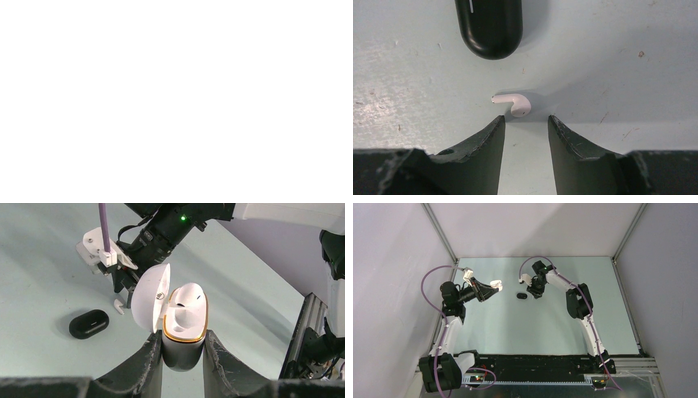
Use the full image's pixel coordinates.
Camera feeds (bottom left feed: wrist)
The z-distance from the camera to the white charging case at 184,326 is 0.122 m.
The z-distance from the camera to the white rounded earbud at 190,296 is 0.137 m.
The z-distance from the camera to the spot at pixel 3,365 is 0.337 m.
